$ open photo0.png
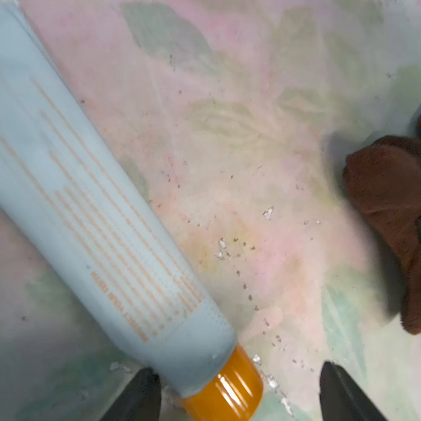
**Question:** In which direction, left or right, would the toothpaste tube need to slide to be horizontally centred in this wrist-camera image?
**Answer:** right

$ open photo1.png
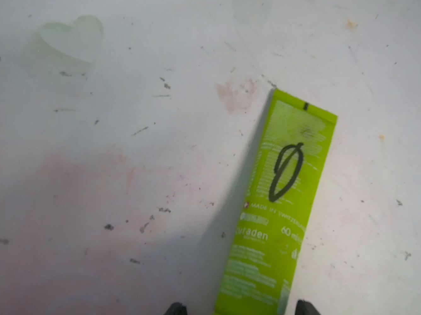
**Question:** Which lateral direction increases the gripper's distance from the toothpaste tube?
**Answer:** left

